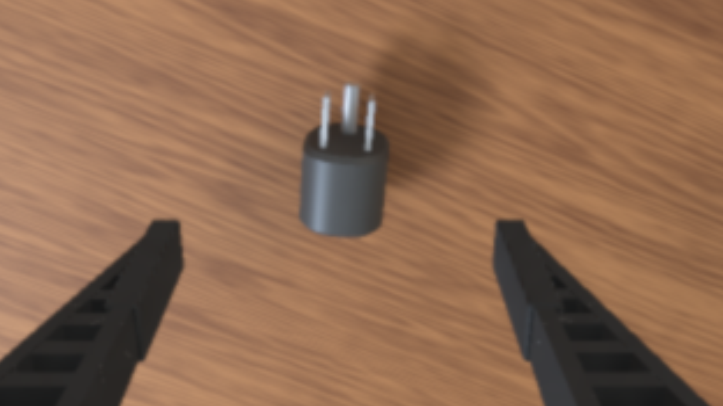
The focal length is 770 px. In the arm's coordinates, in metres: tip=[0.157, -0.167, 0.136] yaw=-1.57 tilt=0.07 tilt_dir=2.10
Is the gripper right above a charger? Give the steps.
Charger: at (344, 172)
Going straight down, the gripper lands at: (361, 97)
Gap right in the picture: about -0.004 m
Gap up in the picture: about -0.012 m
Picture right, in the arm's axes = (cos(yaw), sin(yaw)) = (cos(-1.57), sin(-1.57)) = (0.001, -1.000)
Picture up, in the arm's axes = (-sin(yaw), cos(yaw)) = (1.000, 0.001)
Move = gap right * picture right + gap up * picture up = -0.004 * (0.001, -1.000) + (-0.012) * (1.000, 0.001) = (-0.012, 0.004) m
New position = tip + move = (0.157, -0.167) + (-0.012, 0.004) = (0.145, -0.163) m
Length of the move = sqrt((-0.012)^2 + 0.004^2) = 0.013 m
Lined up (within 0.02 m)? 0.013 < 0.02, so yes
